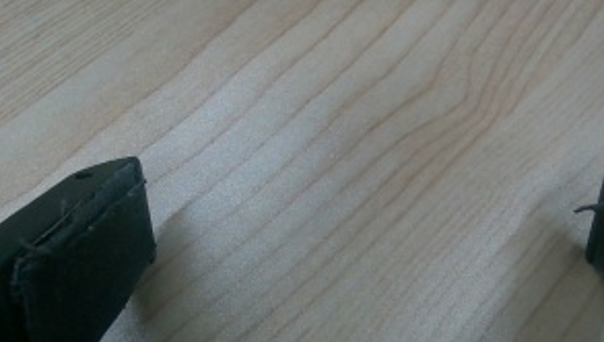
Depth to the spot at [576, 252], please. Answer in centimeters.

~9.6 cm

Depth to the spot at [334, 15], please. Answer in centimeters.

~12.7 cm

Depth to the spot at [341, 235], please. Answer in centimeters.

~10.2 cm

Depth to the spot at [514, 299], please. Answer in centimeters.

~9.3 cm

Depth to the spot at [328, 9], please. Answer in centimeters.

~12.8 cm

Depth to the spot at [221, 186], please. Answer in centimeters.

~10.8 cm

